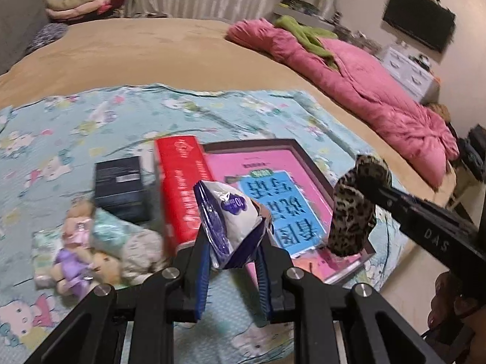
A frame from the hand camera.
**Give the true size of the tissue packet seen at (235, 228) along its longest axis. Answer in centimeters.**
About 4.2cm.

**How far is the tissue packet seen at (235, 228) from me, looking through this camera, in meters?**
About 0.105m.

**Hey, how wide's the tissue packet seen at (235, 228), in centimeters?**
About 2.9cm.

